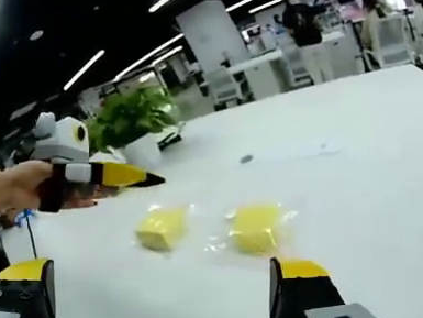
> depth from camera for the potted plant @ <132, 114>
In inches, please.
31.5in.
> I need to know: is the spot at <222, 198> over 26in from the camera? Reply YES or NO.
NO.
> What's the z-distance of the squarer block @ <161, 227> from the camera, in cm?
42.0cm.
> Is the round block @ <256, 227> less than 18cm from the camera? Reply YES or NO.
NO.
